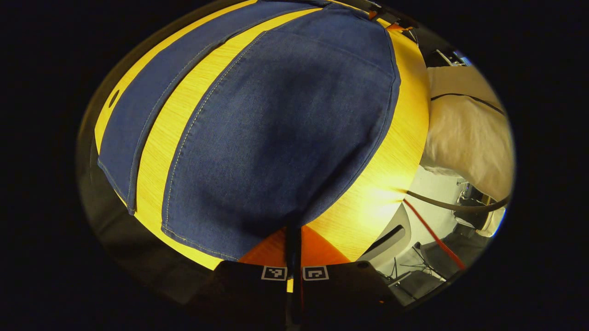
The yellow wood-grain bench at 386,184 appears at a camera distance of 0.130 m.
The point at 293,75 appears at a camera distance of 0.104 m.
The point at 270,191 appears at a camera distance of 0.116 m.
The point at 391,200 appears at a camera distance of 0.134 m.
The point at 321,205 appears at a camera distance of 0.119 m.
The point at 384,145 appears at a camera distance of 0.125 m.
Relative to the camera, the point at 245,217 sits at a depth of 0.116 m.
